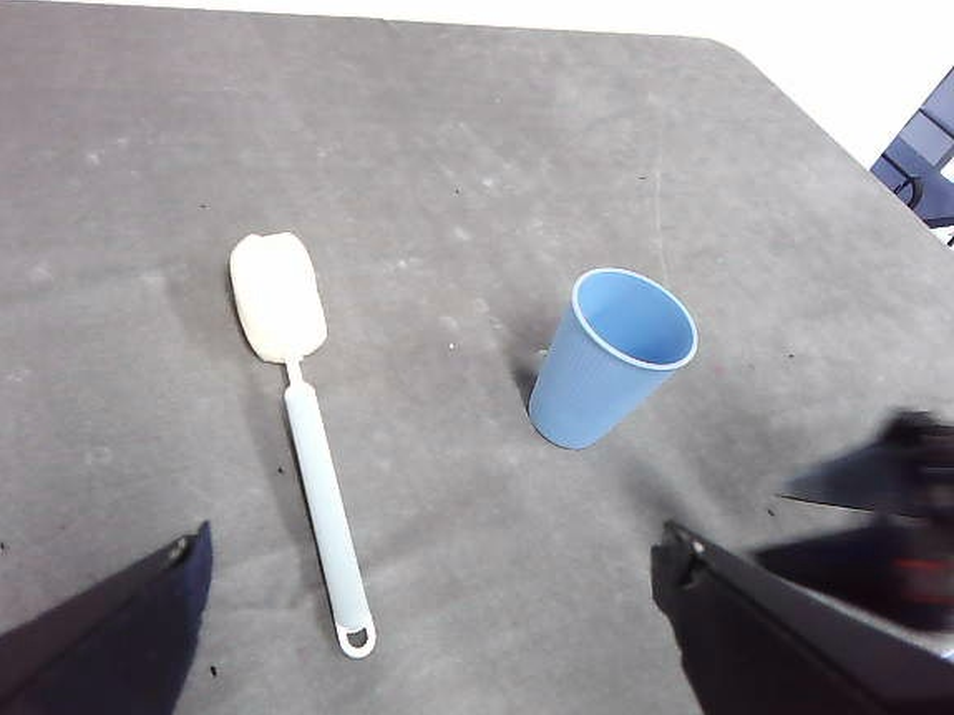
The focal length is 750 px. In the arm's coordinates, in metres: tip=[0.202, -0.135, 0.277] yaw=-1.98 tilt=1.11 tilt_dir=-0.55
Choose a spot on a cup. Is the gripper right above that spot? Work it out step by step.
Cup: pixel (609, 357)
Spot straight below the gripper: below the picture
Gap right in the picture ≈ 0.147 m
Gap up in the picture ≈ 0.236 m
Picture right, in the arm's axes = (cos(yaw), sin(yaw)) = (cos(-1.98), sin(-1.98)) = (-0.398, -0.917)
Picture up, in the arm's axes = (-sin(yaw), cos(yaw)) = (0.917, -0.398)
Move = gap right × picture right + gap up × picture up = 0.147 × (-0.398, -0.917) + 0.236 × (0.917, -0.398) = (0.158, -0.229) m
Goal = tip + move = (0.202, -0.135) + (0.158, -0.229) = (0.360, -0.364) m
Length of the move = √(0.158² + (-0.229)²) = 0.278 m
Lined up (within 0.02 m)? 0.278 ≥ 0.02, so no
